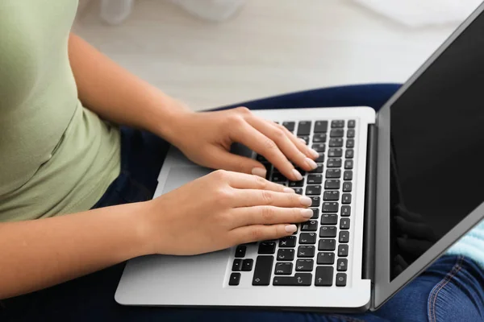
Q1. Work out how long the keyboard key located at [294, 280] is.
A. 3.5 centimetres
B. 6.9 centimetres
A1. A

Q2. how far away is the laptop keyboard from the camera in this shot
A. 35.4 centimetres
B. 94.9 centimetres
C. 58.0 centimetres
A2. B

